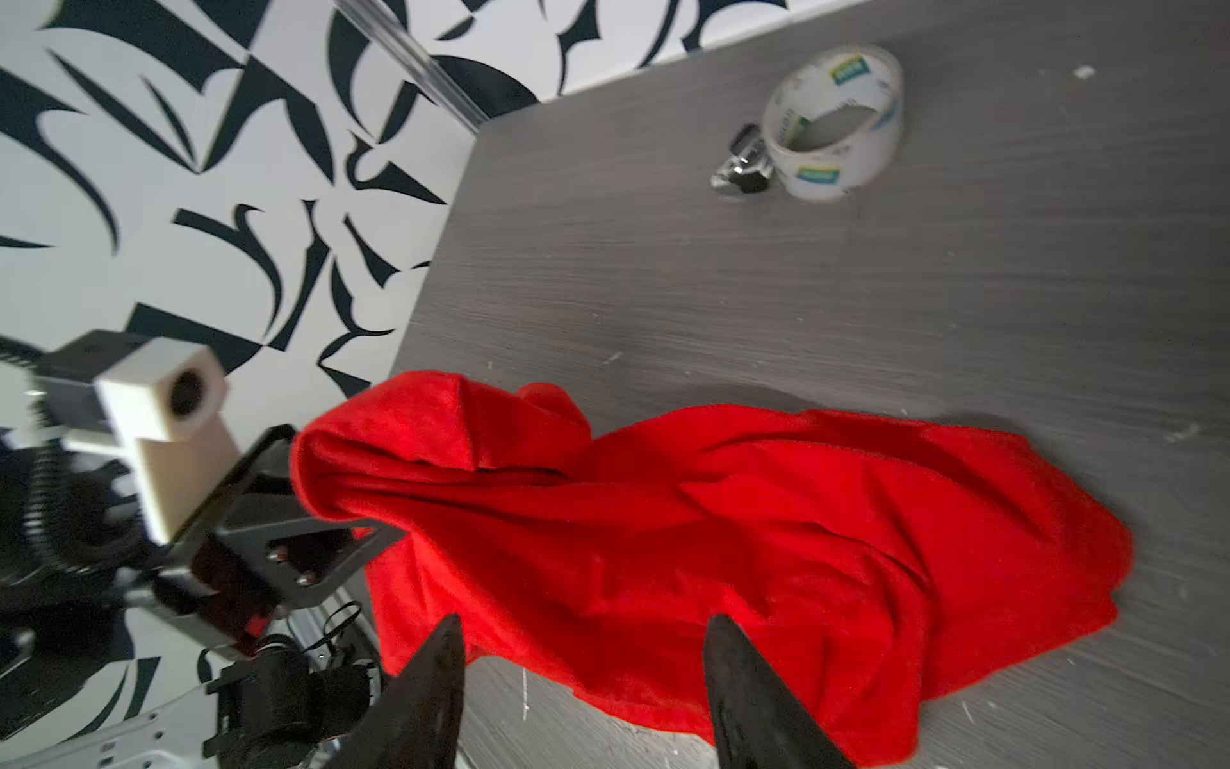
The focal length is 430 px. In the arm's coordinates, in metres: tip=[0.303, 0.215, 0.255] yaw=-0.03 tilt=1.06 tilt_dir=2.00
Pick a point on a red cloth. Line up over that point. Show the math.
Red cloth: at (699, 545)
Going straight down, the gripper lands at: (803, 610)
Gap right in the picture ≈ -0.054 m
Gap up in the picture ≈ 0.034 m
Picture right, in the arm's axes = (cos(yaw), sin(yaw)) = (cos(-0.03), sin(-0.03)) = (1.000, -0.030)
Picture up, in the arm's axes = (-sin(yaw), cos(yaw)) = (0.030, 1.000)
Move = gap right * picture right + gap up * picture up = -0.054 * (1.000, -0.030) + 0.034 * (0.030, 1.000) = (-0.053, 0.036) m
Target = tip + move = (0.303, 0.215) + (-0.053, 0.036) = (0.250, 0.251) m
Distance to move = sqrt((-0.053)^2 + 0.036^2) = 0.064 m
Lined up to begin with (within 0.02 m)? 0.064 >= 0.02, so no
